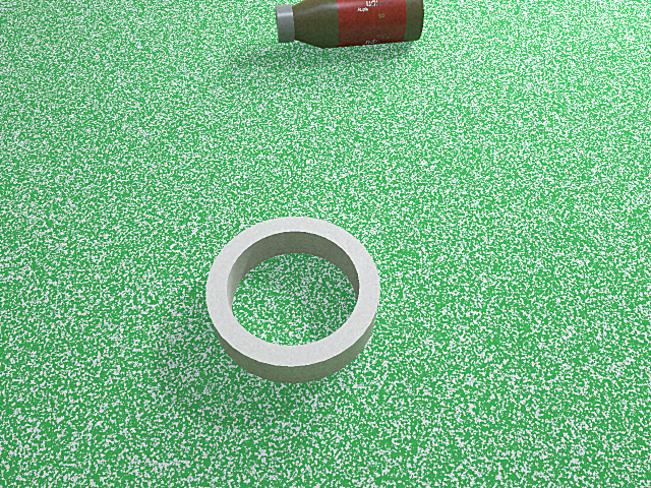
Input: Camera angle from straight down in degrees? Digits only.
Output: 35
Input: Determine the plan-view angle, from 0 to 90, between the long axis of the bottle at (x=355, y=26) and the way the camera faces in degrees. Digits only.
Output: 80
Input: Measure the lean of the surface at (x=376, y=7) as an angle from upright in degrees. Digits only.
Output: 51
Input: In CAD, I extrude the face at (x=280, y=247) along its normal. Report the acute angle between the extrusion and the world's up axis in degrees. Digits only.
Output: 90
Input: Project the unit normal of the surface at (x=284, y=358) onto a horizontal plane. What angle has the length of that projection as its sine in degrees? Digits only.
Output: 0
